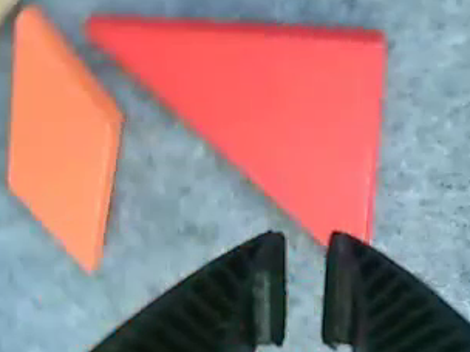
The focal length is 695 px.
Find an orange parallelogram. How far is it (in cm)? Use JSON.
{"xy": [61, 132], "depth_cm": 17.4}
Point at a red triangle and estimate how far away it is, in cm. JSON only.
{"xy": [270, 109], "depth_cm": 16.7}
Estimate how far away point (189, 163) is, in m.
0.18
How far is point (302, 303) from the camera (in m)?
0.20
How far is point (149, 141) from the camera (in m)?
0.18
